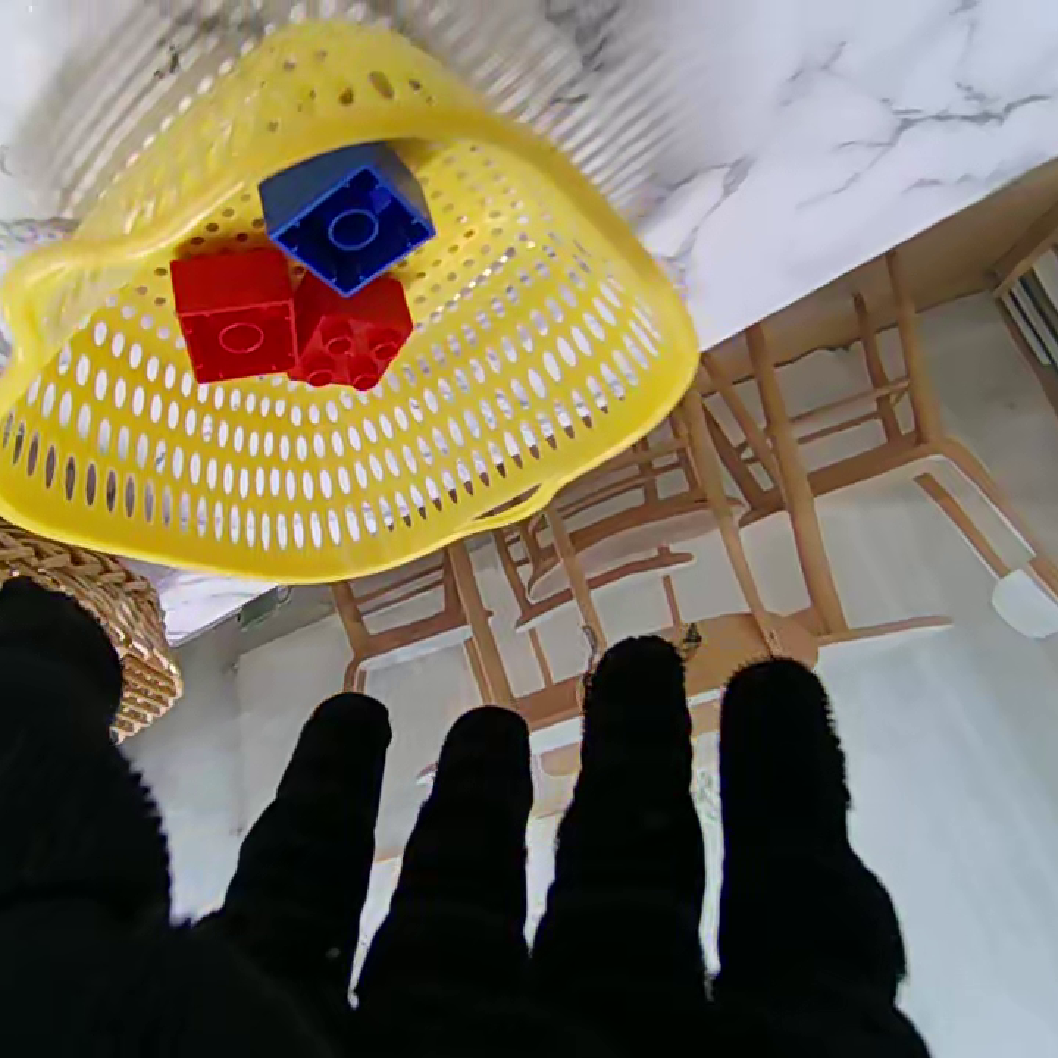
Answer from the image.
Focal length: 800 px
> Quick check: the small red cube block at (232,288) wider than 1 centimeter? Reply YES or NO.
YES
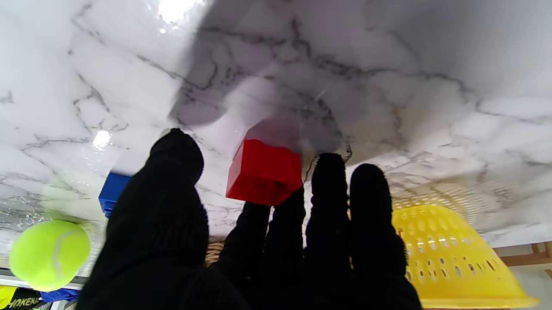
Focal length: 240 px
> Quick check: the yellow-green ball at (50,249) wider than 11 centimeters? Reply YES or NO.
NO
